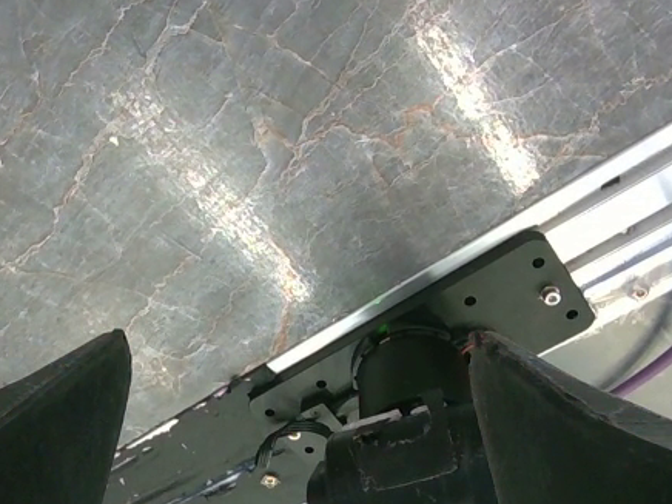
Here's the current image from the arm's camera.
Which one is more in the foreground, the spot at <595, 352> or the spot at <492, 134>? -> The spot at <492, 134>.
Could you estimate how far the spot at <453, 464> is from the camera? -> 22.2 cm.
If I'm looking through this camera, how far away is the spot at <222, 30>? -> 27.2 cm.
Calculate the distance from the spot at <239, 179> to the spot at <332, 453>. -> 14.3 cm.
